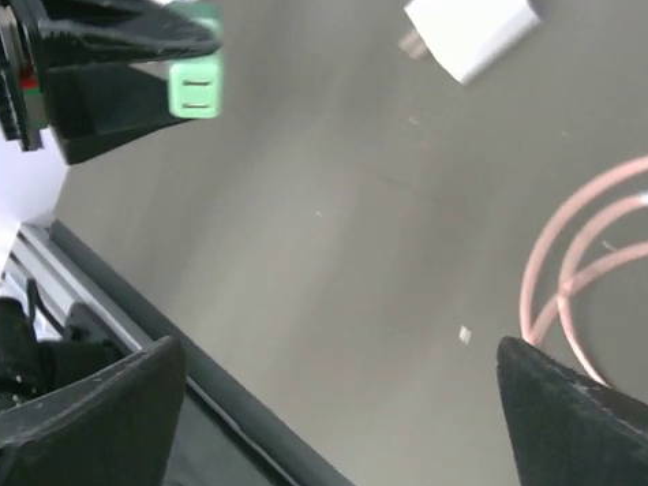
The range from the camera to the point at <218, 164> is 0.475 meters.
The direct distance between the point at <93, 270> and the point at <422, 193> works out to 0.401 meters.
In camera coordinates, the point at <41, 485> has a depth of 0.080 meters.
